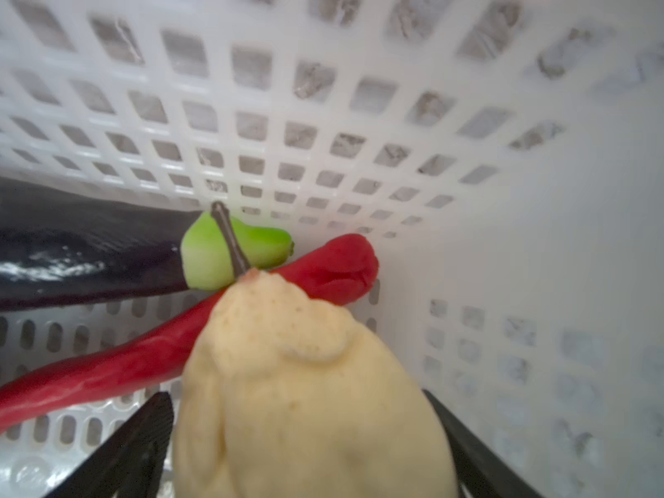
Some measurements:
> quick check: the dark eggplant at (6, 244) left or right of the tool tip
Left.
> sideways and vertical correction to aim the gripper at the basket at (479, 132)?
Right 3.7 cm / up 8.2 cm.
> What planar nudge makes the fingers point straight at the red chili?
Right 1.6 cm / up 3.6 cm.
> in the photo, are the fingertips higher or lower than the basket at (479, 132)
Lower.
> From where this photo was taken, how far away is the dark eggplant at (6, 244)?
7.2 cm.
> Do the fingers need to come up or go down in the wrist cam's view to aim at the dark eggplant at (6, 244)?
Up.
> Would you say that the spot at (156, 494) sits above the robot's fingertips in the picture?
No.
